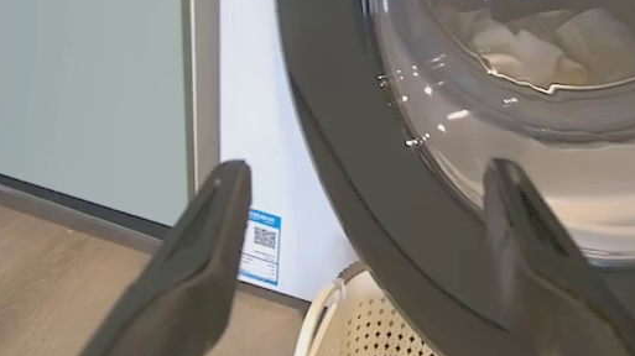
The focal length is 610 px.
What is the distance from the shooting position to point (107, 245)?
852mm

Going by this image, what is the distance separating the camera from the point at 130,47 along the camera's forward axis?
1.964 feet

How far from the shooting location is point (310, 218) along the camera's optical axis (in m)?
0.651

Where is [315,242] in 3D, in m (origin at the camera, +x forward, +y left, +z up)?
(0.670, 0.002, -0.069)

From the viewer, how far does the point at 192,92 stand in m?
0.610

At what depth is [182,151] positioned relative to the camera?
0.662 meters

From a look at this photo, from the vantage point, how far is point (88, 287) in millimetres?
799

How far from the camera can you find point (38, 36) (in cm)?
63.5

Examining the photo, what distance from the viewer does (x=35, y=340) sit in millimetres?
737

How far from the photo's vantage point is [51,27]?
62.1cm
